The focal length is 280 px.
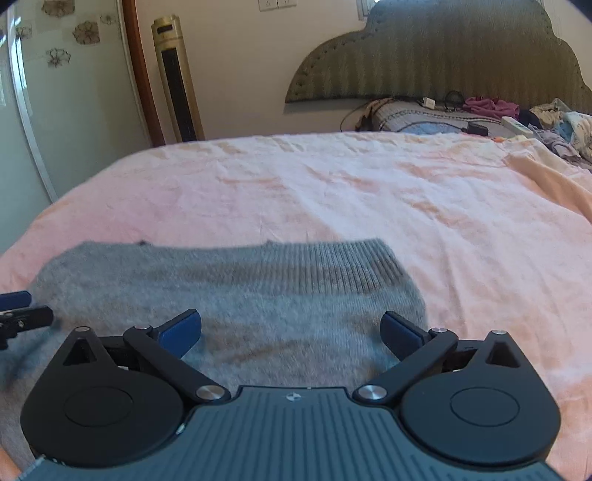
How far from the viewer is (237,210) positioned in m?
0.335

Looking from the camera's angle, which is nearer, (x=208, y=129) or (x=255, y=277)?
(x=255, y=277)

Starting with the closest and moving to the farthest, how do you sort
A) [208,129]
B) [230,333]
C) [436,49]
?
[230,333] < [436,49] < [208,129]

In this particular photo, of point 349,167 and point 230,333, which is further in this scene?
point 349,167

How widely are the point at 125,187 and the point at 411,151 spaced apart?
549mm

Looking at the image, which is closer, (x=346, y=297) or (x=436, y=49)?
(x=346, y=297)

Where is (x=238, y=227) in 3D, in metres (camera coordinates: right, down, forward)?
(-0.060, -0.023, 0.303)

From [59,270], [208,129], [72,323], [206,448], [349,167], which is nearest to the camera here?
[206,448]

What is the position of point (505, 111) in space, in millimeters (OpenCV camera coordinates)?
(913, -583, 799)

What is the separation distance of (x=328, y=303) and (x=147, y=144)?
154.7cm

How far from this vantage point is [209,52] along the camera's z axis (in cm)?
103.7

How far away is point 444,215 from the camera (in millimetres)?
264

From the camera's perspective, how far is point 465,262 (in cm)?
20.5

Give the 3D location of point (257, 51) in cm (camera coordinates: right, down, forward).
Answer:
(-16.0, -90.4, 103.3)

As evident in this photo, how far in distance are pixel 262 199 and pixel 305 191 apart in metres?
0.055

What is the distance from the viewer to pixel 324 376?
0.141 meters

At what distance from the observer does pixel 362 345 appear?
15.4 centimetres

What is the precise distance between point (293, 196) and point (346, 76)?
3.343 ft

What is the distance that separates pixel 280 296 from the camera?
19.8 cm

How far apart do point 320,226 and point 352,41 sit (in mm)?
1124

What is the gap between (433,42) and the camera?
85.6 cm

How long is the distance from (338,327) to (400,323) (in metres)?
0.061

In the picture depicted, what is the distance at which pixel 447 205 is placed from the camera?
278 mm
